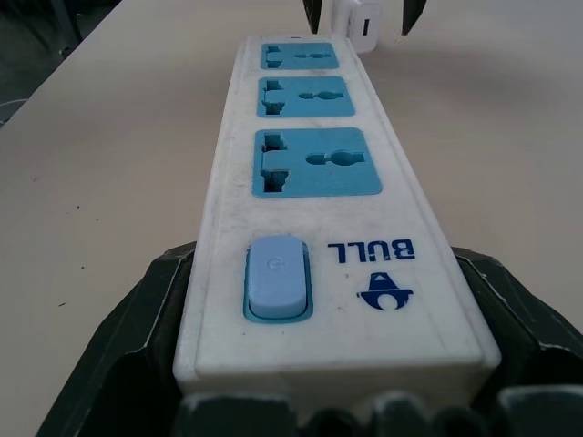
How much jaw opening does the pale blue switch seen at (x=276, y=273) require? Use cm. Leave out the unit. 1.1
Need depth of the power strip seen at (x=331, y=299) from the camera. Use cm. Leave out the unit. 6.6
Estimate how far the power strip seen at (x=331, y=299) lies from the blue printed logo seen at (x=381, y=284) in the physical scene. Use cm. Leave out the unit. 1.0
